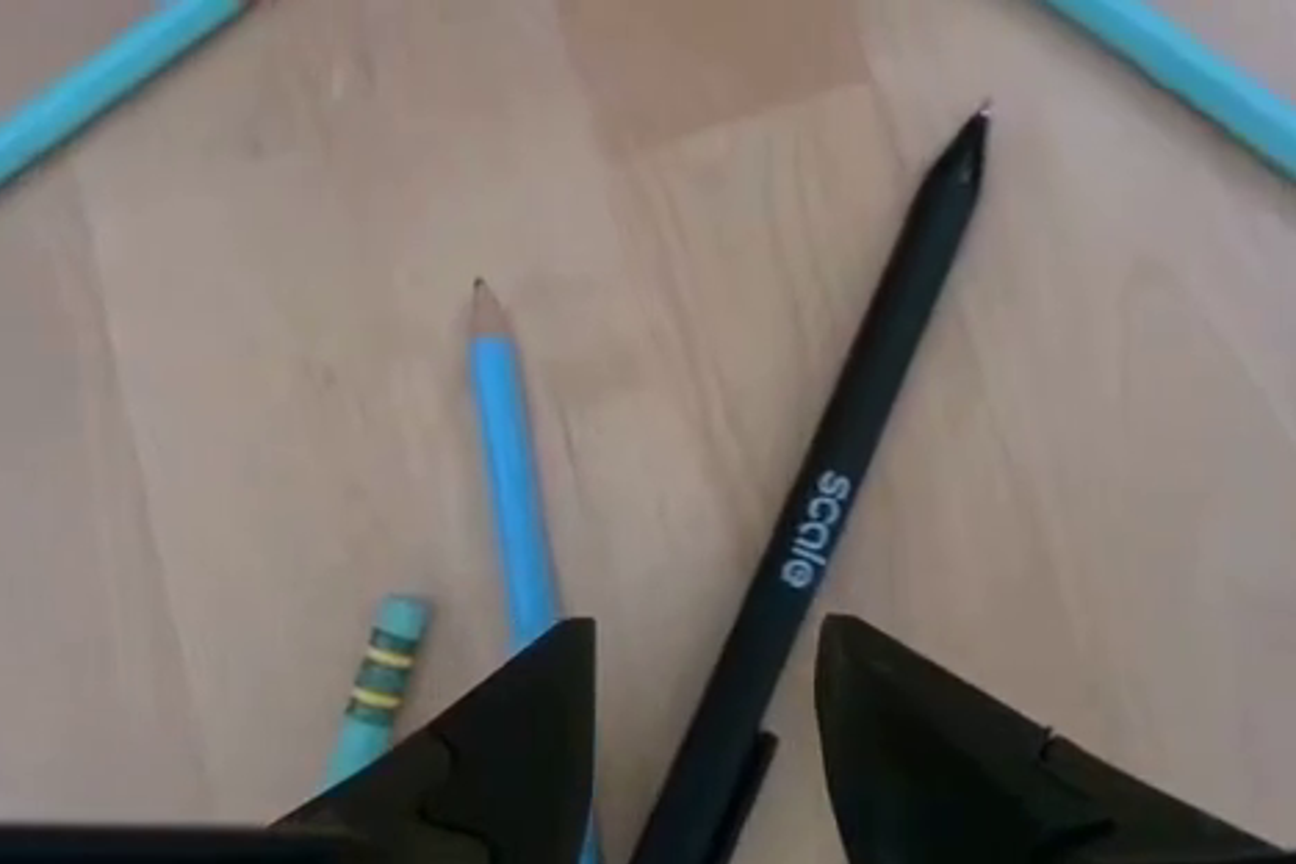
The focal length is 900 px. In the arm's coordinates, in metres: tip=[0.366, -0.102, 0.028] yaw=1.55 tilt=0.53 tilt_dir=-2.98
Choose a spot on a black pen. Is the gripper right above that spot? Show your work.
Black pen: pixel (721, 757)
Where the gripper would land: (710, 664)
Offset right in the image ≈ 0.001 m
Offset up in the image ≈ -0.014 m
Image right, in the arm's axes = (cos(yaw), sin(yaw)) = (cos(1.55), sin(1.55)) = (0.021, 1.000)
Image up, in the arm's axes = (-sin(yaw), cos(yaw)) = (-1.000, 0.021)
Move = offset right * image right + offset up * image up = 0.001 * (0.021, 1.000) + (-0.014) * (-1.000, 0.021) = (0.014, 0.001) m
Goal = tip + move = (0.366, -0.102) + (0.014, 0.001) = (0.380, -0.101) m
Distance to move = sqrt(0.014^2 + 0.001^2) = 0.014 m
Lined up (within 0.02 m)? 0.014 < 0.02, so yes
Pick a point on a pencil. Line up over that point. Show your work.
Pencil: pixel (519, 522)
Where the gripper would land: (710, 664)
Offset right in the image ≈ -0.030 m
Offset up in the image ≈ 0.023 m
Image right, in the arm's axes = (cos(yaw), sin(yaw)) = (cos(1.55), sin(1.55)) = (0.021, 1.000)
Image up, in the arm's axes = (-sin(yaw), cos(yaw)) = (-1.000, 0.021)
Move = offset right * image right + offset up * image up = -0.030 * (0.021, 1.000) + 0.023 * (-1.000, 0.021) = (-0.024, -0.030) m
Goal = tip + move = (0.366, -0.102) + (-0.024, -0.030) = (0.342, -0.132) m
Distance to move = sqrt((-0.024)^2 + (-0.030)^2) = 0.038 m
Lined up already (within 0.02 m)? 0.038 >= 0.02, so no
